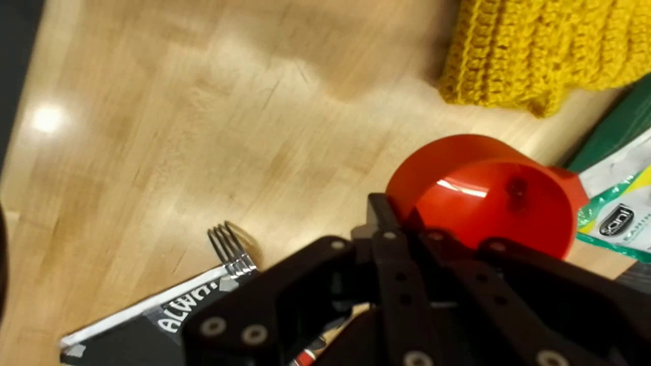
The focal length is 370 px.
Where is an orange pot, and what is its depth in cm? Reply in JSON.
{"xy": [489, 203], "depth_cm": 19.1}
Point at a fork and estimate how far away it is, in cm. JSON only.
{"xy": [229, 249], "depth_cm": 34.5}
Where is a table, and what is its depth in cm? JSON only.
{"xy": [178, 142], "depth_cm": 29.3}
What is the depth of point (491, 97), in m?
0.240
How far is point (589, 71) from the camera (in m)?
0.251
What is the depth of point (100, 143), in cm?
28.6
